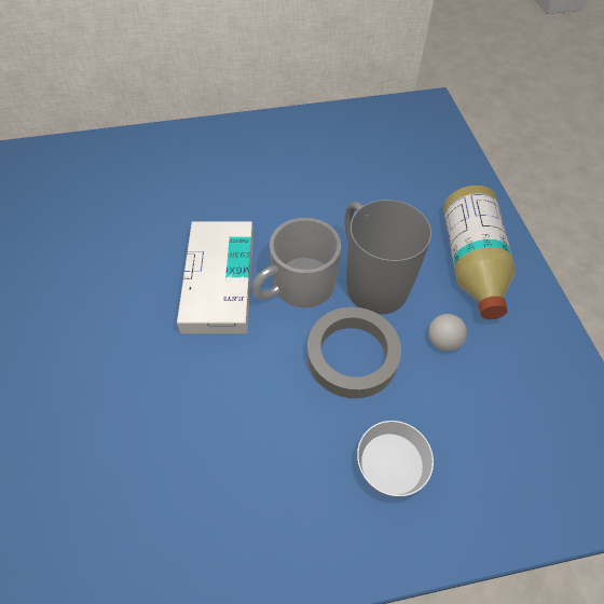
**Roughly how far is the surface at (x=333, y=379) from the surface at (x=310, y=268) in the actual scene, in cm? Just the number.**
17

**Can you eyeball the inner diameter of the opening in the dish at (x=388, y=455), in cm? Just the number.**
7

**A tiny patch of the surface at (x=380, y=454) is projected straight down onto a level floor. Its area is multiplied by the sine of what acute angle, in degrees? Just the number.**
90

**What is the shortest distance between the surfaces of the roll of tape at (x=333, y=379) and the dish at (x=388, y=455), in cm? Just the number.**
4

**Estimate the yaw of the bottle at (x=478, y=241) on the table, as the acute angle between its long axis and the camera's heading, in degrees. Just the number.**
0

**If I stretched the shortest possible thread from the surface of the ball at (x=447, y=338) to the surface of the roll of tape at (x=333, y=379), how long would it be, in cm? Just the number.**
4

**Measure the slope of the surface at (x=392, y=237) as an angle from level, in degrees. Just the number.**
87

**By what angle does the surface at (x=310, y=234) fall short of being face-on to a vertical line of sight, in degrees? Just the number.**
89

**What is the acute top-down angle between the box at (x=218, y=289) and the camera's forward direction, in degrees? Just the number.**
1

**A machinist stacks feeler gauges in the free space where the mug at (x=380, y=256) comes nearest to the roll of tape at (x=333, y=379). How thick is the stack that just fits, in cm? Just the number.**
1

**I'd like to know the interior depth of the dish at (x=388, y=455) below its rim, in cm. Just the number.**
2

